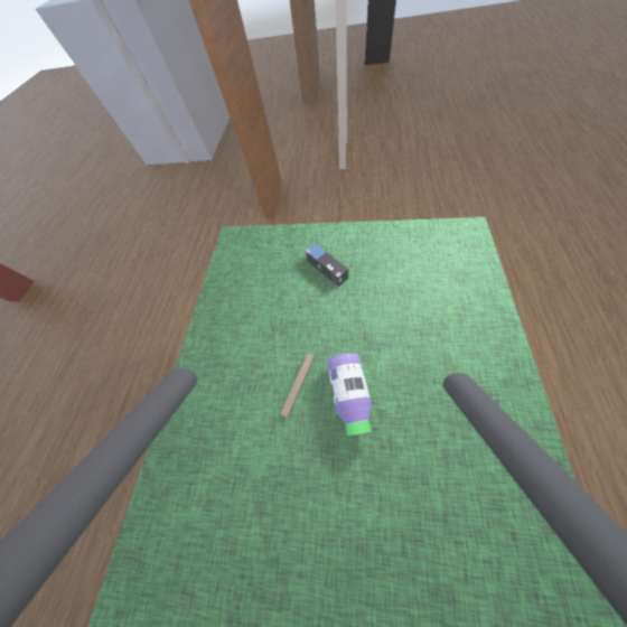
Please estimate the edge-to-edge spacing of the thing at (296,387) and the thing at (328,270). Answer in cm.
13

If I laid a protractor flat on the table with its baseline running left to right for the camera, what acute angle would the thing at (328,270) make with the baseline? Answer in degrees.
48

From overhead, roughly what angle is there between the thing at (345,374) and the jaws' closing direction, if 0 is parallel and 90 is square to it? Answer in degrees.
80

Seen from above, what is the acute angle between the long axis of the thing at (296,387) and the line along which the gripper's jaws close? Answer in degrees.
68

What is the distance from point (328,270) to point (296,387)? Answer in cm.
20

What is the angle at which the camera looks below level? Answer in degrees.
62

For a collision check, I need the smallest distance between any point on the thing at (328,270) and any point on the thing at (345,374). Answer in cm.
14

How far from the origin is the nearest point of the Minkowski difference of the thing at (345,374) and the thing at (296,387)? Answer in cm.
3

